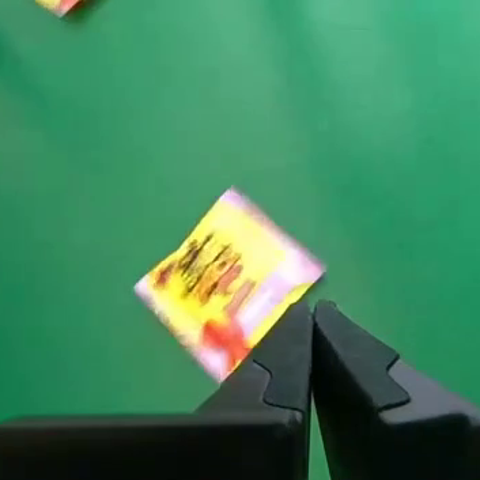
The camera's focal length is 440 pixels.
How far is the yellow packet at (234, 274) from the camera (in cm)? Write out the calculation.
Physical size ≈ 8.4 cm
Edges: (177, 334), (279, 228)
Size in the image = √((279 - 177)² + (334 - 228)²) = 147 px
Distance = focal length · physical size / size in the image = 440 · 8.4 / 147 = 25.1 cm
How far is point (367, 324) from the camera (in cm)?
23.0
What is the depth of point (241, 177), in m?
0.281
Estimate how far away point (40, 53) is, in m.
0.375
